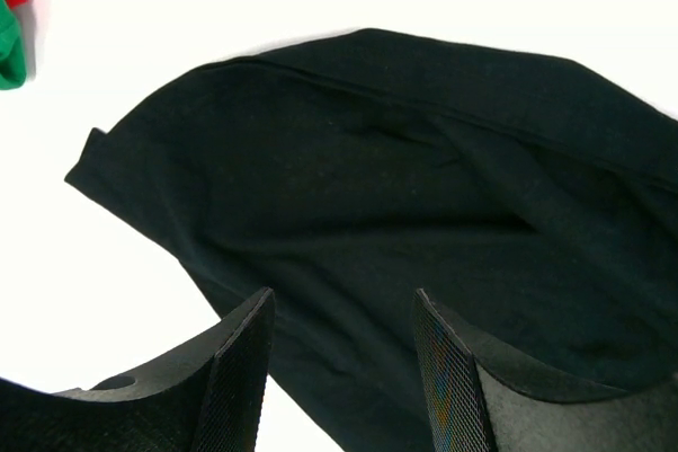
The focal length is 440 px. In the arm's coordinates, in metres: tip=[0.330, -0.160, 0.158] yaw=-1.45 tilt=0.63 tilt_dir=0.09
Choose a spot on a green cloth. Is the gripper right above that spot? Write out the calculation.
Green cloth: at (9, 34)
Where the gripper would land: (339, 222)
Gap right in the image ≈ -0.175 m
Gap up in the image ≈ 0.107 m
Image right, in the arm's axes = (cos(yaw), sin(yaw)) = (cos(-1.45), sin(-1.45)) = (0.121, -0.993)
Image up, in the arm's axes = (-sin(yaw), cos(yaw)) = (0.993, 0.121)
Move = gap right × image right + gap up × image up = -0.175 × (0.121, -0.993) + 0.107 × (0.993, 0.121) = (0.085, 0.187) m
New position = tip + move = (0.330, -0.160) + (0.085, 0.187) = (0.415, 0.027) m
Distance to move = √(0.085² + 0.187²) = 0.205 m
Lined up (within 0.02 m)? 0.205 ≥ 0.02, so no
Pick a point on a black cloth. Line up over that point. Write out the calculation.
Black cloth: at (345, 173)
Where the gripper would land: (339, 222)
Gap right in the image ≈ 0.004 m
Gap up in the image ≈ 0.032 m
Image right, in the arm's axes = (cos(yaw), sin(yaw)) = (cos(-1.45), sin(-1.45)) = (0.121, -0.993)
Image up, in the arm's axes = (-sin(yaw), cos(yaw)) = (0.993, 0.121)
Move = gap right × image right + gap up × image up = 0.004 × (0.121, -0.993) + 0.032 × (0.993, 0.121) = (0.032, 0.000) m
New position = tip + move = (0.330, -0.160) + (0.032, 0.000) = (0.362, -0.160) m
Distance to move = √(0.032² + 0.000²) = 0.032 m
Lined up before the move (within 0.02 m)? 0.032 ≥ 0.02, so no
